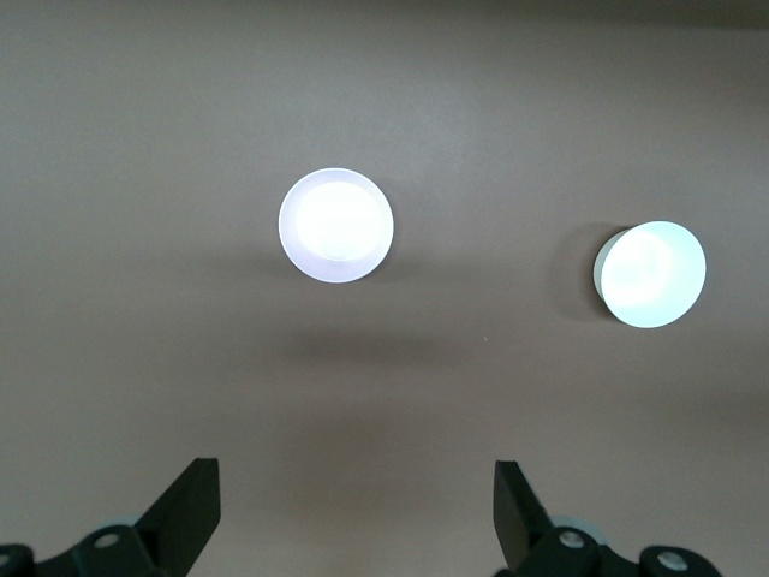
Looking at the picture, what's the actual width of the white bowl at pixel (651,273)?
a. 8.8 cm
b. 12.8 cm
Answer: b
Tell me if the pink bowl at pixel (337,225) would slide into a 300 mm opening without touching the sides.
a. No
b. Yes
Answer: b
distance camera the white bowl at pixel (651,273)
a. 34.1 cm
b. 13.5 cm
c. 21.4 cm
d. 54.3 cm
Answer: d
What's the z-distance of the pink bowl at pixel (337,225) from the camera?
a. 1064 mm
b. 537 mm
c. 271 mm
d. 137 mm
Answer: b
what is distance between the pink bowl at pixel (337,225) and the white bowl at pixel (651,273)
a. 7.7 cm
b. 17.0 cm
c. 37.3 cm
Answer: c
